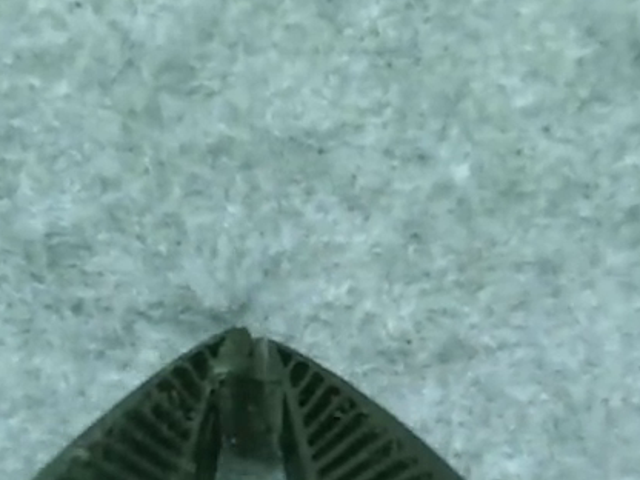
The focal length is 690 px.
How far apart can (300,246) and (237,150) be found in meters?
0.019

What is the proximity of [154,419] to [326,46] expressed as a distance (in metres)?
0.062

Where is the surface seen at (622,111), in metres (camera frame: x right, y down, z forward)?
(0.049, -0.021, 0.113)

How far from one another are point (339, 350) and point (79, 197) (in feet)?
0.162

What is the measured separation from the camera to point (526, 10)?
0.359ft

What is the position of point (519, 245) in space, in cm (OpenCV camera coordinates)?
(3.3, 0.1, 11.5)

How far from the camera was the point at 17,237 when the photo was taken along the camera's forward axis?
113 millimetres

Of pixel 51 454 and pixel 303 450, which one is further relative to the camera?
pixel 51 454

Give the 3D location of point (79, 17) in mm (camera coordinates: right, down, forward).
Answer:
(-38, -35, 108)

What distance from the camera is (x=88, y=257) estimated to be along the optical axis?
0.372ft

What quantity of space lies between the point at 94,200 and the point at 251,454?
0.049m

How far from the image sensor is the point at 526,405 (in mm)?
119

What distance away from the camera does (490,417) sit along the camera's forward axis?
12.0 centimetres

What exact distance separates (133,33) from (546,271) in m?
0.077

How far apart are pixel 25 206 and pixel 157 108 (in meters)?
0.027

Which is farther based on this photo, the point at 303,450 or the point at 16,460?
the point at 16,460

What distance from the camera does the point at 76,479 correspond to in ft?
0.289

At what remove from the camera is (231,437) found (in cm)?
11.4

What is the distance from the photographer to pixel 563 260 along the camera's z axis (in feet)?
0.380

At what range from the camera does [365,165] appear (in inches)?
4.42
